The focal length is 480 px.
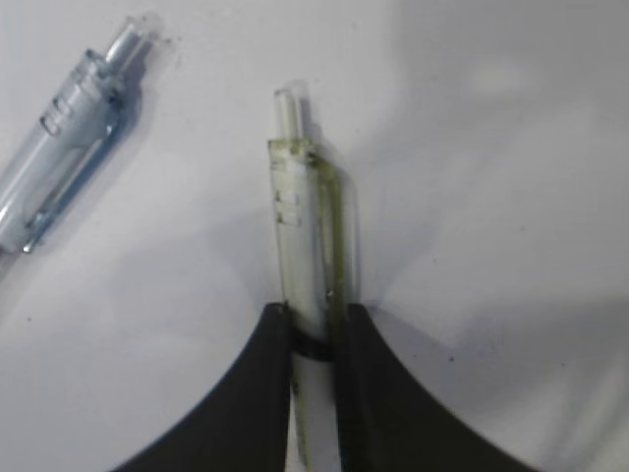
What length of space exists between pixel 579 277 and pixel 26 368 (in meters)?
0.141

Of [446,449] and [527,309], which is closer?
[446,449]

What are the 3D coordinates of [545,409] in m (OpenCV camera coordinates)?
(0.060, 0.050, 0.126)

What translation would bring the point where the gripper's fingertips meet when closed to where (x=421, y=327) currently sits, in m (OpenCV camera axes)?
(0.028, 0.003, 0.001)

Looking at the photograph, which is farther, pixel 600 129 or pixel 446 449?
pixel 600 129

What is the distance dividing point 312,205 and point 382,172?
0.068 ft

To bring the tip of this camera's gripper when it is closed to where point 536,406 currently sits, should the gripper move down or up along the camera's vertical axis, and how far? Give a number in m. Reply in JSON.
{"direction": "down", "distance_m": 0.024}

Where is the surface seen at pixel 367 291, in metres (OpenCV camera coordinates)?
(0.013, 0.019, 0.121)

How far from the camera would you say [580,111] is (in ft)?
0.380

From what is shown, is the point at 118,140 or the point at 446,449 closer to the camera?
the point at 446,449

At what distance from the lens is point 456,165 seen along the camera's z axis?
11.7cm

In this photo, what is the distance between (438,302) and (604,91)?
64mm

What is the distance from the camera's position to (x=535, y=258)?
121mm

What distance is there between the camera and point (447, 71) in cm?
11.4

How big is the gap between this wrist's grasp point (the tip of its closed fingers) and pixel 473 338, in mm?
42

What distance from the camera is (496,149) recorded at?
11.7cm

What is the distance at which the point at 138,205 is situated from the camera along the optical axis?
11.7 centimetres

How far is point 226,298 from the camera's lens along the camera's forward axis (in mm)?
120

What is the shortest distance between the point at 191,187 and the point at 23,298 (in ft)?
0.165

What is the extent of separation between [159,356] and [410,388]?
2.73 inches

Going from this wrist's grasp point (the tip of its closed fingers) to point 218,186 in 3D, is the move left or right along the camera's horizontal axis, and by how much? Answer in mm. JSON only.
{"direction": "left", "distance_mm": 22}

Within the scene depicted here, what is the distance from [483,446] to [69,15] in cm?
11.9

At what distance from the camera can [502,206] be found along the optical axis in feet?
0.389

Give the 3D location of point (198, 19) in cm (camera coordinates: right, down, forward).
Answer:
(-2.7, -4.5, 11.1)

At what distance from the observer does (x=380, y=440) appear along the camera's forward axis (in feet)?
0.216
